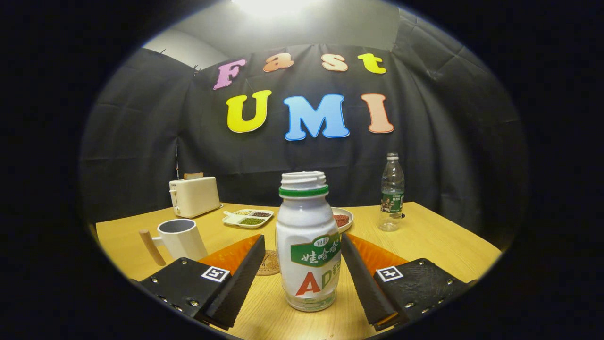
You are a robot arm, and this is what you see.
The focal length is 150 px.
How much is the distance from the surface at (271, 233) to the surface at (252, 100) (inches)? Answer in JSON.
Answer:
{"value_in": 37.4}
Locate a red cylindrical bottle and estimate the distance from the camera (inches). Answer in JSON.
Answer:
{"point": null, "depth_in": null}
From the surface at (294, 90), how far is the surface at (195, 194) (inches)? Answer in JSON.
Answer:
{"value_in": 33.3}
